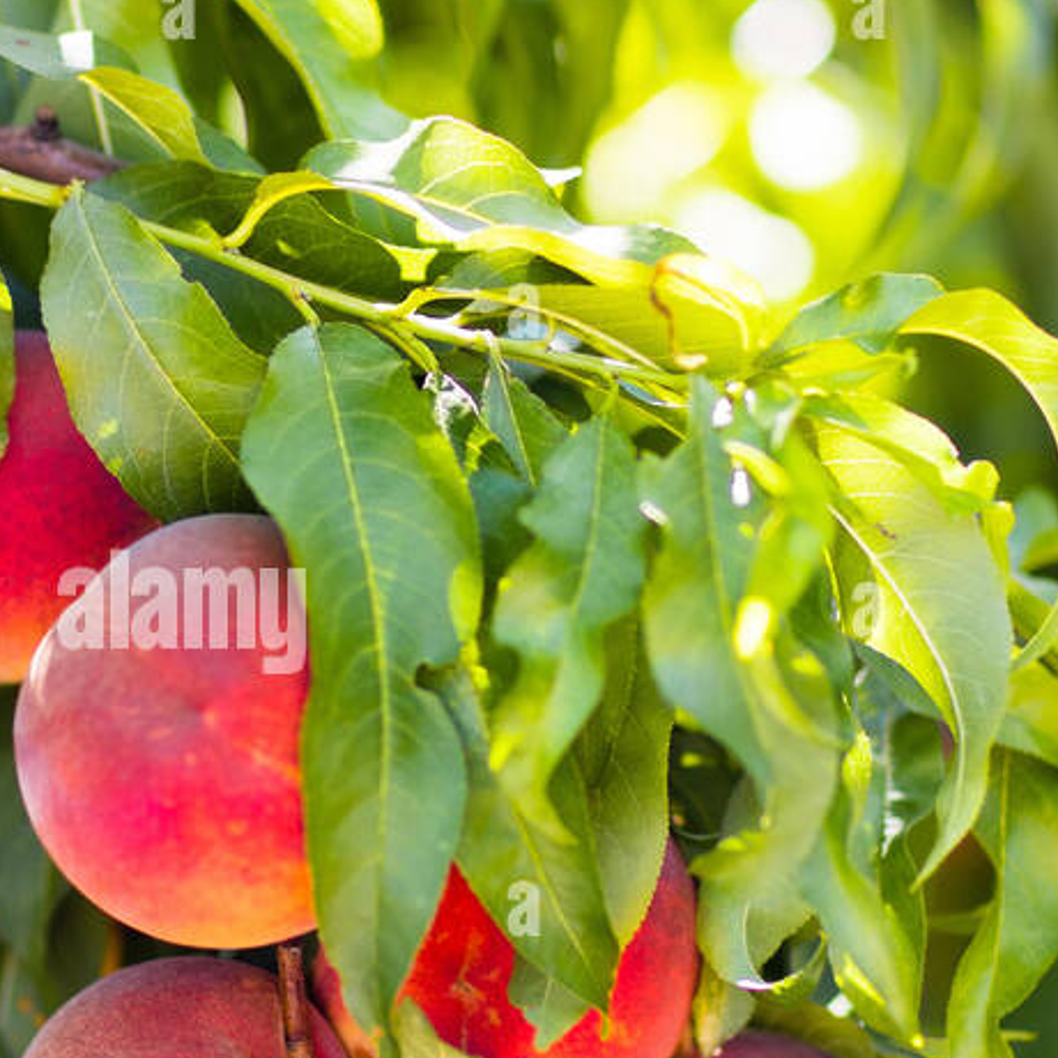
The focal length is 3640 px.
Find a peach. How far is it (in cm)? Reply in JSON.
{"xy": [178, 737], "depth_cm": 62.3}
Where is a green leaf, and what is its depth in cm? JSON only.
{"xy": [371, 635], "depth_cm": 58.3}
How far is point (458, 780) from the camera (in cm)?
58.0
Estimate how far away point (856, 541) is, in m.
0.61
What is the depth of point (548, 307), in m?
0.64
